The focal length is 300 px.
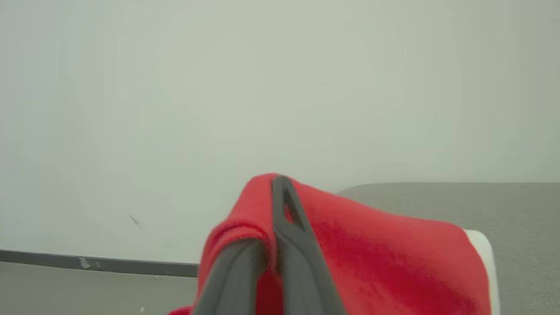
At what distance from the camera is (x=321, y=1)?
48.1 centimetres

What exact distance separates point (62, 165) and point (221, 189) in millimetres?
384

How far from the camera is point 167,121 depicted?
1.950ft

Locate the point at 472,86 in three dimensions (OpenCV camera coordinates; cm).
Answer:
(30.8, -11.3, 51.2)

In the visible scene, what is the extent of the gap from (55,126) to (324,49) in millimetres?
583

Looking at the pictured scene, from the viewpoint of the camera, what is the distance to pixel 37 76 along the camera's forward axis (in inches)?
22.84

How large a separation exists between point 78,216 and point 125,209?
14.2 cm

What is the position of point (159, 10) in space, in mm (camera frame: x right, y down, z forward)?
(-202, -247, 507)

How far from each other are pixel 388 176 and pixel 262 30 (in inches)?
13.81

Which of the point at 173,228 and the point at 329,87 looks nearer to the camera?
the point at 329,87

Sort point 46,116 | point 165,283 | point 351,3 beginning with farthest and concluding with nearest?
point 165,283 > point 46,116 > point 351,3

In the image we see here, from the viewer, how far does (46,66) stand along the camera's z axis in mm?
569

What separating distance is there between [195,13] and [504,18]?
0.468 m

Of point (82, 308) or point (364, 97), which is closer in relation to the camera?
point (364, 97)

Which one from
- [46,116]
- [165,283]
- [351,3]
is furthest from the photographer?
[165,283]

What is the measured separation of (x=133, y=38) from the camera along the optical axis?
532 mm

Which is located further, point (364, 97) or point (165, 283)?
point (165, 283)

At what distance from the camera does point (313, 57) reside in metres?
0.518

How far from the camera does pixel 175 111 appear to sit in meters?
0.584

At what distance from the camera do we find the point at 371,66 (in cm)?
51.5

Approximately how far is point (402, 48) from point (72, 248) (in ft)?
3.006

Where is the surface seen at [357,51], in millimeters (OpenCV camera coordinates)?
(125, -169, 507)

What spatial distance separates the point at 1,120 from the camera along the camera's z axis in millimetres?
631
